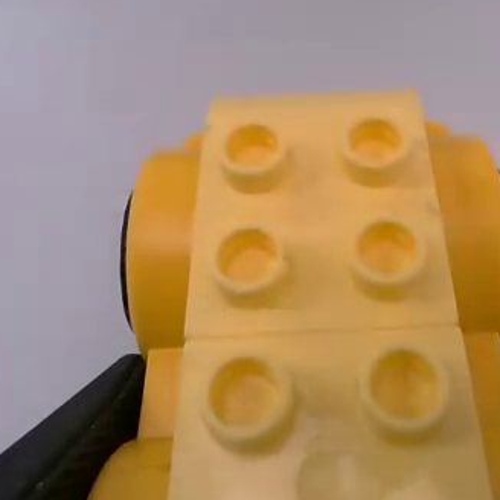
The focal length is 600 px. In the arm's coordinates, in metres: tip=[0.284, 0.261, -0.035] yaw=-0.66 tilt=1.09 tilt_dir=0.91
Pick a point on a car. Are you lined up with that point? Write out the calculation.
Car: pixel (328, 255)
Spot straight below the gripper: (337, 387)
Error right in the picture ≈ -0.001 m
Error up in the picture ≈ 0.006 m
Picture right, in the arm's axes = (cos(yaw), sin(yaw)) = (cos(-0.66), sin(-0.66)) = (0.790, -0.613)
Picture up, in the arm's axes = (-sin(yaw), cos(yaw)) = (0.613, 0.790)
Move = error right × picture right + error up × picture up = -0.001 × (0.790, -0.613) + 0.006 × (0.613, 0.790) = (0.003, 0.005) m
Target = tip + move = (0.284, 0.261) + (0.003, 0.005) = (0.287, 0.266) m
Distance to move = √(0.003² + 0.005²) = 0.006 m
Lined up (within 0.02 m)? 0.006 < 0.02, so yes
